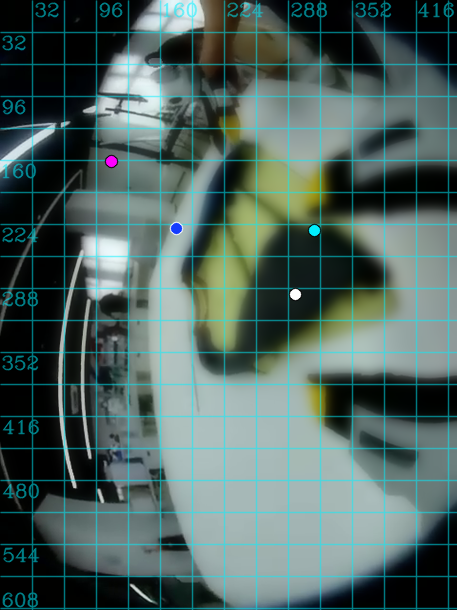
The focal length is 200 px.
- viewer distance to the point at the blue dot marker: 0.743m
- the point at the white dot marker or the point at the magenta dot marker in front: The point at the white dot marker
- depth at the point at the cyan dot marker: 0.171m
